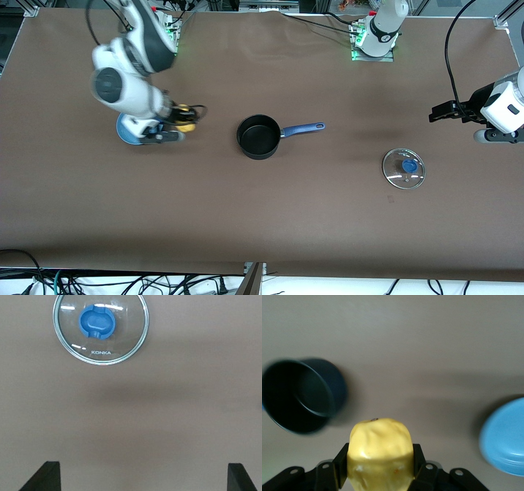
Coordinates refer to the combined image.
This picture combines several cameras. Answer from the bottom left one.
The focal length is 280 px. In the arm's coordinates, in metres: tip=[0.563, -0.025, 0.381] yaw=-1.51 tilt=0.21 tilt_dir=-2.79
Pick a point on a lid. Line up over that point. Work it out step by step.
Lid: pixel (100, 326)
Where the gripper would land: (145, 336)
Offset right in the image ≈ -0.073 m
Offset up in the image ≈ 0.029 m
Image right, in the arm's axes = (cos(yaw), sin(yaw)) = (cos(-1.51), sin(-1.51)) = (0.061, -0.998)
Image up, in the arm's axes = (-sin(yaw), cos(yaw)) = (0.998, 0.061)
Move = offset right × image right + offset up × image up = -0.073 × (0.061, -0.998) + 0.029 × (0.998, 0.061) = (0.024, 0.075) m
Target = tip + move = (0.563, -0.025) + (0.024, 0.075) = (0.587, 0.050) m
Length of the move = √(0.024² + 0.075²) = 0.079 m
Lined up to begin with (within 0.02 m)? 0.079 ≥ 0.02, so no
